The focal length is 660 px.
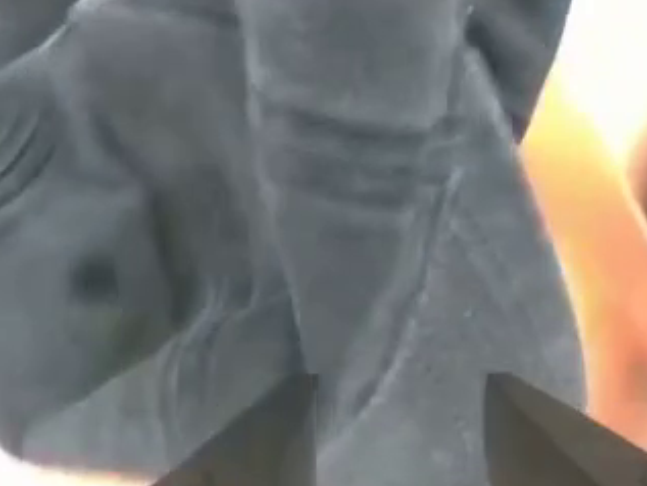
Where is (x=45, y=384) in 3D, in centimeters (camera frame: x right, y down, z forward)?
(-6.4, 3.3, 15.2)

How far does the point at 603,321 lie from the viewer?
23.2 cm

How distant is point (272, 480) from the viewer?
0.218ft

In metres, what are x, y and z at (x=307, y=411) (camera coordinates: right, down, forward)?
(-0.002, 0.022, 0.086)

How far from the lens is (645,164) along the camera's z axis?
0.23 meters

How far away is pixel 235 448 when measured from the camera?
73 millimetres

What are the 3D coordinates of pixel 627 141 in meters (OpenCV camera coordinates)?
(0.108, -0.036, 0.232)

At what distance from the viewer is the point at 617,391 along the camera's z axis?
230mm

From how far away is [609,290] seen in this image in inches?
9.03

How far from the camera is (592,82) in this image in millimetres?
230

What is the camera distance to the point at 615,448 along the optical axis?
75 mm

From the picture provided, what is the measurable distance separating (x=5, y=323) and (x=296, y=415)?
96 millimetres

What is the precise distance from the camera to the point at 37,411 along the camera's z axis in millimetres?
153
